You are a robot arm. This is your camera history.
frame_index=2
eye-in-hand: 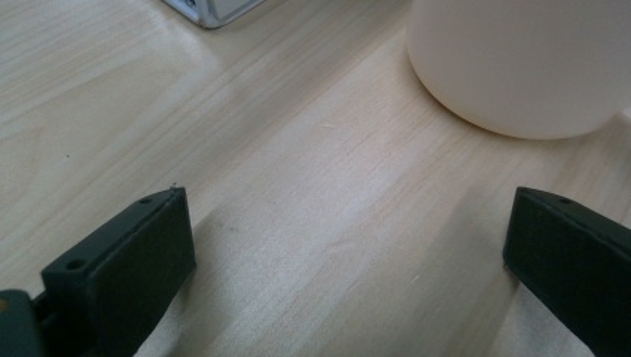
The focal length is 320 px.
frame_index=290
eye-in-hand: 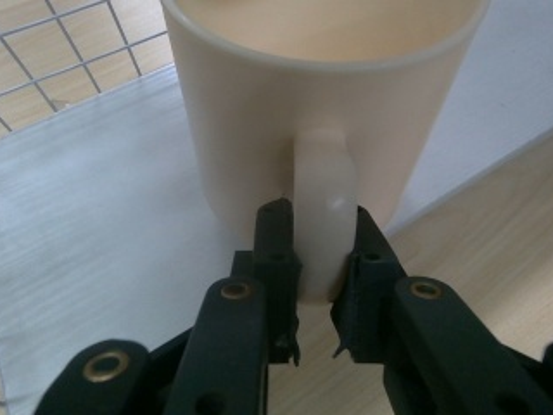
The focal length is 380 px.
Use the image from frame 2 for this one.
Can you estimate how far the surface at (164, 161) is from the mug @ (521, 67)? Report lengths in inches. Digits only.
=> 4.6
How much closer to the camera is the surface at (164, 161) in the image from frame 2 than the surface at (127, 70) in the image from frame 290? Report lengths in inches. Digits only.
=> 5.0
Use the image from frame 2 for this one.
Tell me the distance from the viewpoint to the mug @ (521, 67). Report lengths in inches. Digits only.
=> 3.7
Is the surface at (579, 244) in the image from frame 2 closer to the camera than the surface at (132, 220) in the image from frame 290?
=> Yes.
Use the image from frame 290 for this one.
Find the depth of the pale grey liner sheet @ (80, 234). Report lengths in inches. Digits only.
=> 6.5
